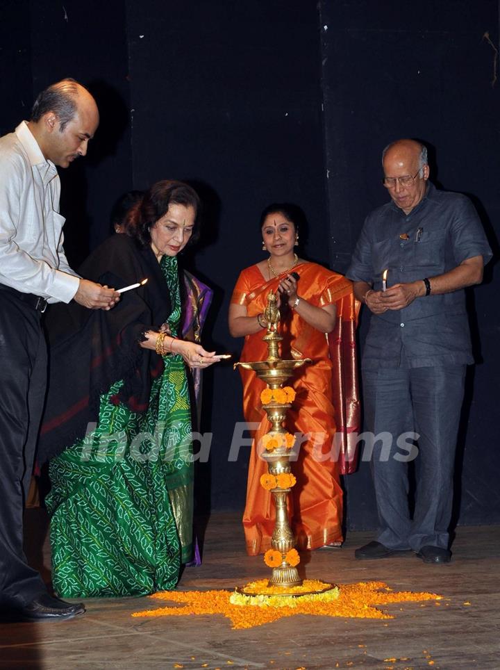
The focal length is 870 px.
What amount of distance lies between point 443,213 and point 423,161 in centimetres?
25

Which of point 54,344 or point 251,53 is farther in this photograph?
point 251,53

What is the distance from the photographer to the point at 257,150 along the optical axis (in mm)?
5301

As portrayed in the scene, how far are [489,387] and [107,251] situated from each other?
231 centimetres

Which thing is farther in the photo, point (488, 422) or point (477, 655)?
point (488, 422)

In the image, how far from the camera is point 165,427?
3.43 m

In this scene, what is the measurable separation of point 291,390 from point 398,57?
2403 millimetres

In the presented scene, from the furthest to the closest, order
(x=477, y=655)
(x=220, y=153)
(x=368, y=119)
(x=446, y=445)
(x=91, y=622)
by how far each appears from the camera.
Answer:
(x=220, y=153) → (x=368, y=119) → (x=446, y=445) → (x=91, y=622) → (x=477, y=655)

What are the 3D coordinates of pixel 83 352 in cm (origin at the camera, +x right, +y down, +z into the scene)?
(-60, 6, 312)

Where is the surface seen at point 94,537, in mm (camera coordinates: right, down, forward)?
(-558, 728, 3113)

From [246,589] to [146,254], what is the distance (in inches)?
51.5

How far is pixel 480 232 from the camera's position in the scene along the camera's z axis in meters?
3.71

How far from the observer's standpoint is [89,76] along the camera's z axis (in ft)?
19.0

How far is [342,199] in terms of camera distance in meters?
4.42

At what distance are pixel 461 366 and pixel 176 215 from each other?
4.54ft

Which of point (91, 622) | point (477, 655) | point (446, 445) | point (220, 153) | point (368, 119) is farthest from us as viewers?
point (220, 153)

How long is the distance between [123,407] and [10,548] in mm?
724

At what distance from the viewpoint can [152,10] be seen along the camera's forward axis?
5.05 meters

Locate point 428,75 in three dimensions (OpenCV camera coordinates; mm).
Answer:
(923, -1339, 4469)

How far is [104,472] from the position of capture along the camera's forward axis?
3.16 meters

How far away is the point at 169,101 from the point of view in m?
5.13

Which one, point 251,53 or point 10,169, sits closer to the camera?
point 10,169

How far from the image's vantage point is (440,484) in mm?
3645
